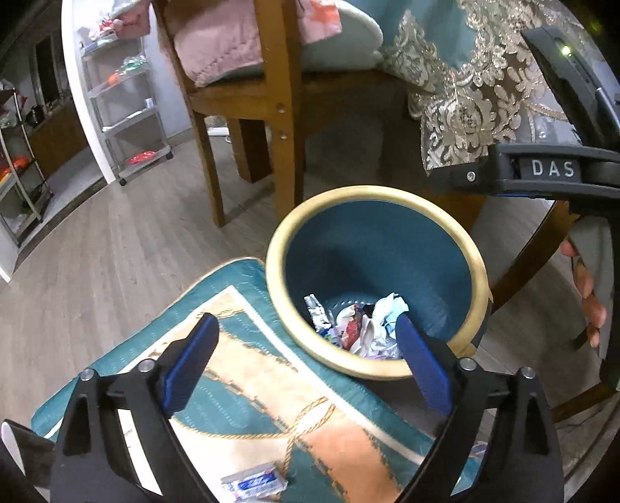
What's the distance to the spot at x=155, y=286 from the camera position?
It's 55.3 centimeters away.

Guess how far the spot at x=202, y=274 is from the lens.
Approximately 57.6 centimeters.

What's the extra depth of the spot at x=143, y=243 beyond the spot at x=347, y=240?
The spot at x=143, y=243 is farther by 28.2 centimeters.

Which one is closer to the lens, the spot at x=207, y=176 or the spot at x=367, y=157, in this image?
The spot at x=207, y=176 is in front.

